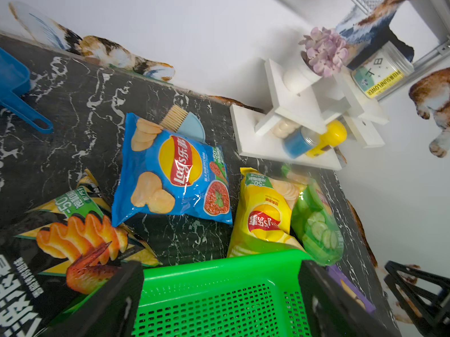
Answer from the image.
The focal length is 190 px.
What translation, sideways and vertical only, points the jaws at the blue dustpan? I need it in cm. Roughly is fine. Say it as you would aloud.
left thirty-four centimetres; up seven centimetres
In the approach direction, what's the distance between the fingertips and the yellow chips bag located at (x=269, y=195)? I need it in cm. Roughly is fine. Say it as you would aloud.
twenty-five centimetres
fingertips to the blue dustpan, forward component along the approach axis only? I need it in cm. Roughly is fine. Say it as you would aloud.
twenty-five centimetres
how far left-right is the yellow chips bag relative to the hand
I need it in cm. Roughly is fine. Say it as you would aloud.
right nine centimetres
